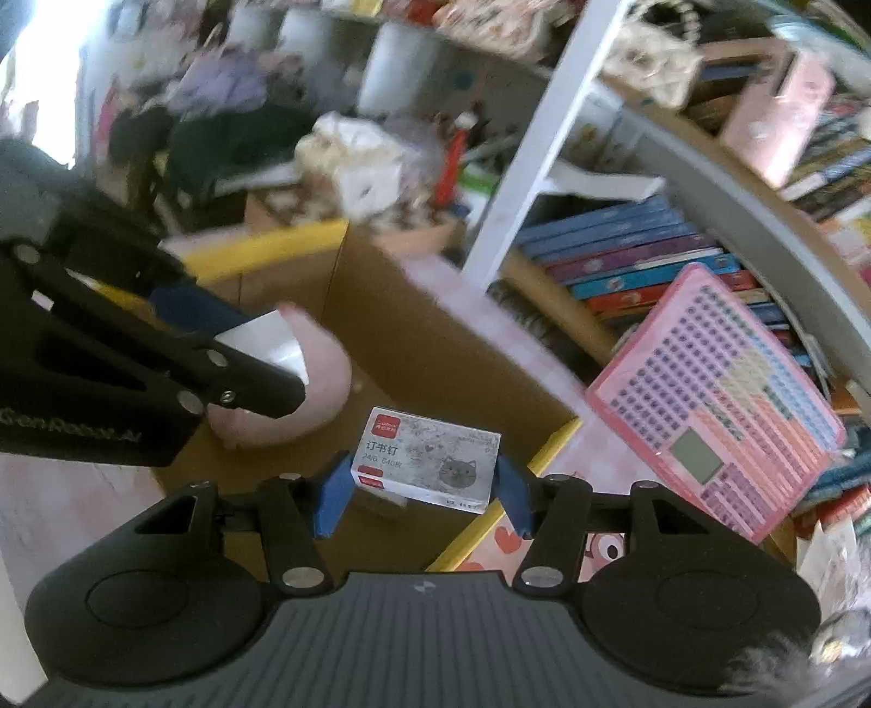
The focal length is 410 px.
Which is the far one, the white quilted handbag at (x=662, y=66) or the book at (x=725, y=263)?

the book

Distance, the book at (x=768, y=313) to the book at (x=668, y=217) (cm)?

17.6 cm

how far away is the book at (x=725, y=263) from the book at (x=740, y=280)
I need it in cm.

2.8 cm

